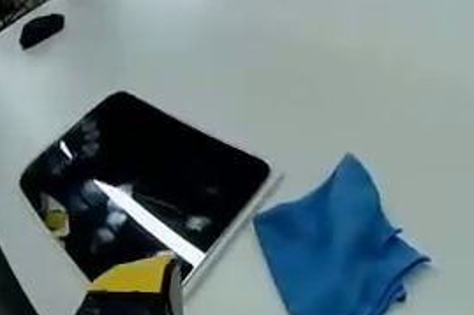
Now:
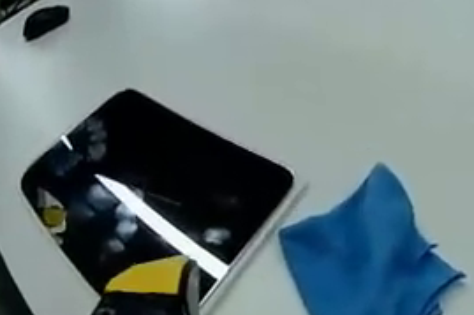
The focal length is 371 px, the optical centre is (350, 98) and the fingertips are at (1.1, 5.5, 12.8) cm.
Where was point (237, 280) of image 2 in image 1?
[214, 265]
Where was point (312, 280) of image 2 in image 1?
[284, 263]
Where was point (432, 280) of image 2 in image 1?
[396, 263]
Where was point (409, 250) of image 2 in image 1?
[374, 234]
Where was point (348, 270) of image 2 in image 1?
[317, 253]
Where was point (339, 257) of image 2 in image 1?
[309, 242]
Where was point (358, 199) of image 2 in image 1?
[328, 187]
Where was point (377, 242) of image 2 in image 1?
[343, 225]
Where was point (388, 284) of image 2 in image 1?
[353, 265]
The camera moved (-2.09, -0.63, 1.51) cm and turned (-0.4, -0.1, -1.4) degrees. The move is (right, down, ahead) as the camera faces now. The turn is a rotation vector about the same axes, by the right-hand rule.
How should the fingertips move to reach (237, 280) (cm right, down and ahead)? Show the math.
Match in image 1: (214, 265)
Lens distortion: too large to triangulate
Estimated depth ≈ 19.8 cm
Right of the camera ≈ -6.9 cm
Down from the camera ≈ 11.1 cm
From the fingertips = (right, down, depth) - fingertips = (-6.9, 11.1, 19.8) - (1.1, 5.5, 12.8) = (-8.0, 5.6, 7.0) cm
Would the fingertips close on that exact spot? no
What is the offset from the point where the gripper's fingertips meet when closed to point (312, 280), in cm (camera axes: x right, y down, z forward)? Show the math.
Match in image 1: (284, 263)
Lens distortion: too large to triangulate
Estimated depth ≈ 19.5 cm
Right of the camera ≈ -2.2 cm
Down from the camera ≈ 10.5 cm
From the fingertips = (right, down, depth) - fingertips = (-2.2, 10.5, 19.5) - (1.1, 5.5, 12.8) = (-3.3, 5.0, 6.7) cm
Would the fingertips close on that exact spot? no
